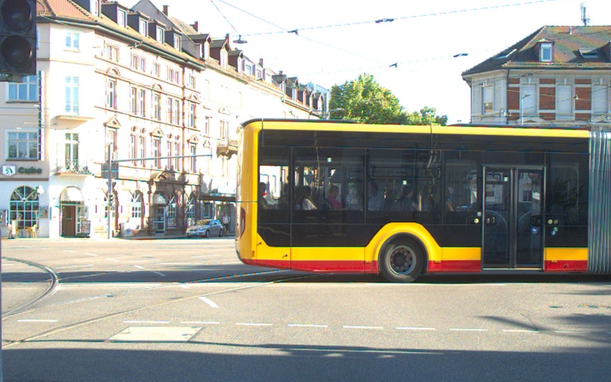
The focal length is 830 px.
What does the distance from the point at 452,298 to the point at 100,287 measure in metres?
6.55

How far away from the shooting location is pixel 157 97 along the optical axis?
69.8 m

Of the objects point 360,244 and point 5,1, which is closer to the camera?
point 5,1

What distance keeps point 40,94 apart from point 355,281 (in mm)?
45817

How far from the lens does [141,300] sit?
13241 mm

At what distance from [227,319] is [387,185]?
721 cm

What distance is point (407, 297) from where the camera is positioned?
47.2 feet

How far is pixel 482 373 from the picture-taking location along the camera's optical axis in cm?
778

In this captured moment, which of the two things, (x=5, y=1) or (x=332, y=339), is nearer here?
(x=5, y=1)

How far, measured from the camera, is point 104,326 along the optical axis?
407 inches

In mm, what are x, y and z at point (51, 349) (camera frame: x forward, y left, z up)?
(8537, 2597, -1540)

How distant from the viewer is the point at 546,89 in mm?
57608

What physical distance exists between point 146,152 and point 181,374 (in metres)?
61.2

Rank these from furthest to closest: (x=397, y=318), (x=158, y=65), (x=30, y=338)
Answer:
(x=158, y=65), (x=397, y=318), (x=30, y=338)

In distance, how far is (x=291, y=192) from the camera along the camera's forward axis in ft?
56.2

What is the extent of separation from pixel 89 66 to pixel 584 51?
35263 mm

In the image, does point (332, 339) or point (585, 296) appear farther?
point (585, 296)

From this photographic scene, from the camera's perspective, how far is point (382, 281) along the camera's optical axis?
17.1 metres

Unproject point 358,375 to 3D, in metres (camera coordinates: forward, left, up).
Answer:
(7.58, -0.48, -1.61)

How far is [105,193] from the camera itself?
200ft

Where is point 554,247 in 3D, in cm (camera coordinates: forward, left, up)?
(1760, -534, -115)

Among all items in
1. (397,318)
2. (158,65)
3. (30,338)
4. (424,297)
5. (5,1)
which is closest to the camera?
(5,1)

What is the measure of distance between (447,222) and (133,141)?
51503mm
